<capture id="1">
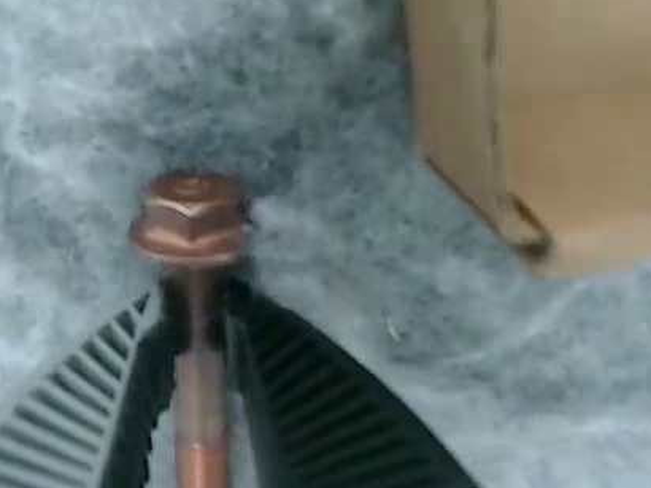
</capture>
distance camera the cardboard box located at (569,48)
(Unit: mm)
Approximately 116 millimetres.

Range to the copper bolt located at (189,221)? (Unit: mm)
Approximately 108 millimetres.

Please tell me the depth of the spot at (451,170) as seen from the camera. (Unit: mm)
Approximately 104 millimetres.

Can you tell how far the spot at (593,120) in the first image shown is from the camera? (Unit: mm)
Approximately 109 millimetres.

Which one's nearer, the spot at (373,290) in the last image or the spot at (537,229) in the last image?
The spot at (537,229) in the last image.

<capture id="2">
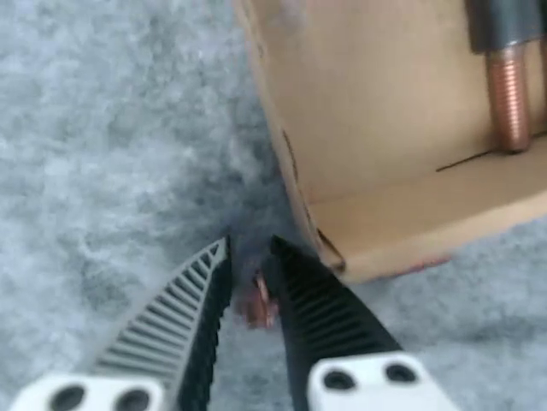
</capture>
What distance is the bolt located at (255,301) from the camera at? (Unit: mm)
Approximately 128 millimetres.

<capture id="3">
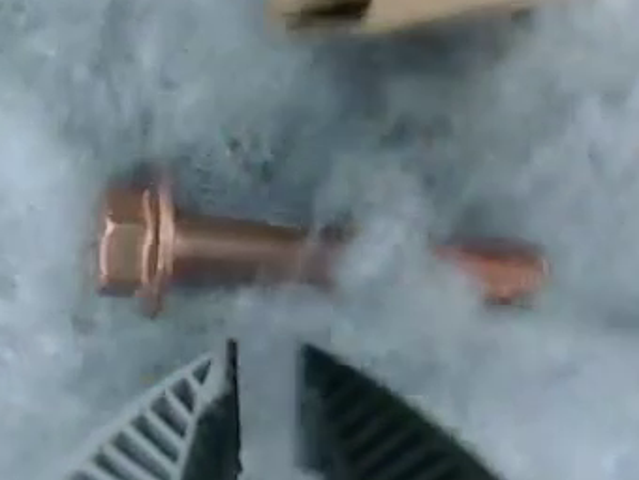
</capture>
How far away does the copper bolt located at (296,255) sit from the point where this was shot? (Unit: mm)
Approximately 135 millimetres.

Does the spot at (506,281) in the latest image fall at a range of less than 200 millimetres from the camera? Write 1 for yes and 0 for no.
1

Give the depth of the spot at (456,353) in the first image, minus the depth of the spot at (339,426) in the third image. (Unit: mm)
27 millimetres.

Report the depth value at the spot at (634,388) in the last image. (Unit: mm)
Approximately 150 millimetres.

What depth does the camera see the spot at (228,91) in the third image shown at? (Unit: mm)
Approximately 134 millimetres.

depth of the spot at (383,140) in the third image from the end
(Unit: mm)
Approximately 119 millimetres.

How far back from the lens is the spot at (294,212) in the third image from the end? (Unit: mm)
Approximately 122 millimetres.

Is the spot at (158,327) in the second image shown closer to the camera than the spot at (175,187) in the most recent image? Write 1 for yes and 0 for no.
1

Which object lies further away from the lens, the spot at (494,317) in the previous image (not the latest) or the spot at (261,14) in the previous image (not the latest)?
The spot at (494,317) in the previous image (not the latest).

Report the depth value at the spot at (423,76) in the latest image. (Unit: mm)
Approximately 139 millimetres.

